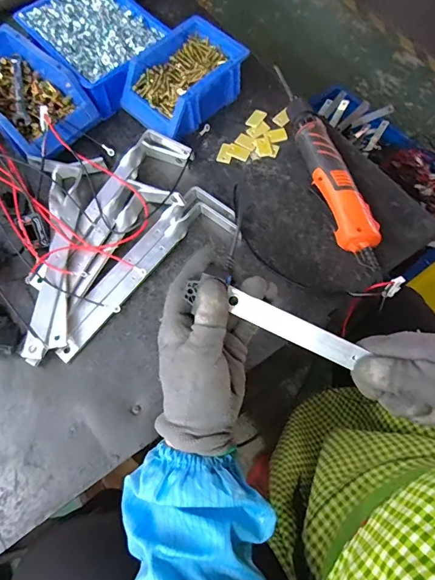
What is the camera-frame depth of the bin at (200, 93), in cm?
56.3
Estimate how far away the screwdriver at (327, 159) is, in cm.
52.5
